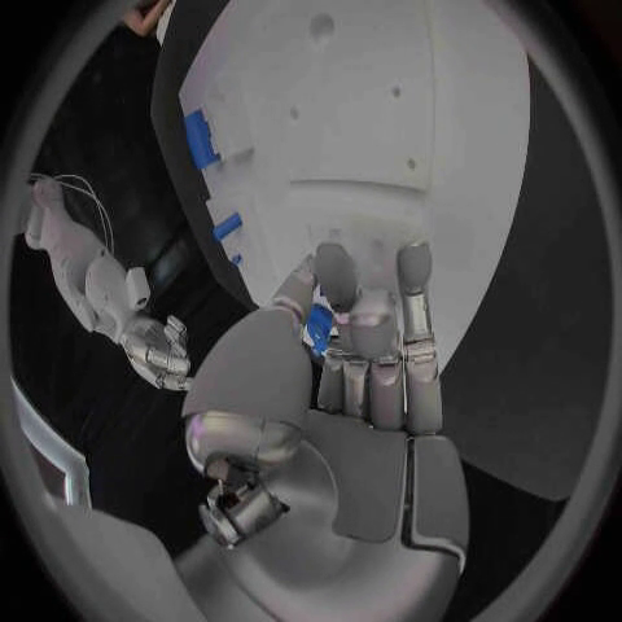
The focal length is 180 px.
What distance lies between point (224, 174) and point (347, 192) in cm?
18.5

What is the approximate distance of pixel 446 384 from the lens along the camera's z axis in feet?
0.48

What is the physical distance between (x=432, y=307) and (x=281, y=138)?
159 millimetres

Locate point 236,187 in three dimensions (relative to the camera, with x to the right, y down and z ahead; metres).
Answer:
(-0.098, -0.129, 0.191)

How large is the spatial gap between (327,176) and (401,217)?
0.05 meters

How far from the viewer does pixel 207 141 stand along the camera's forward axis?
14.8cm

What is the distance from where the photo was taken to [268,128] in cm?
11.5

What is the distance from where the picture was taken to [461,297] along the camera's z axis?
94 mm

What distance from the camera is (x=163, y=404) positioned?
2.452ft

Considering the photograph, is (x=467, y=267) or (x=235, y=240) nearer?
(x=467, y=267)

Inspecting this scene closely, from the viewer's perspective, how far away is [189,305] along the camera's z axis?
1.18m

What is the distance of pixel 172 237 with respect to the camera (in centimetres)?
80.7

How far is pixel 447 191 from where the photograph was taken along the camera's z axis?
0.07 meters

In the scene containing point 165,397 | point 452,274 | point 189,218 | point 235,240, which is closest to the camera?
point 452,274

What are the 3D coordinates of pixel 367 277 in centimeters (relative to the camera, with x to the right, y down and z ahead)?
(4.3, -2.2, 13.4)

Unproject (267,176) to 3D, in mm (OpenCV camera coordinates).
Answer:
(-44, -106, 149)

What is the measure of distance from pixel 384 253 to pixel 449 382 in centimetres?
13.2

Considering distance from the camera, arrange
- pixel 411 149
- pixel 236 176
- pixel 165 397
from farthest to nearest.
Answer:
pixel 165 397
pixel 236 176
pixel 411 149

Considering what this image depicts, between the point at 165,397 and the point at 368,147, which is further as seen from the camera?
the point at 165,397

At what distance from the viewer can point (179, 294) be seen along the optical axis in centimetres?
106.9

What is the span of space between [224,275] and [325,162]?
48.0 cm

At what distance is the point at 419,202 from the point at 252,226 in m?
0.18

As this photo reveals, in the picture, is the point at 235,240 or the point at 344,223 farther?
the point at 235,240
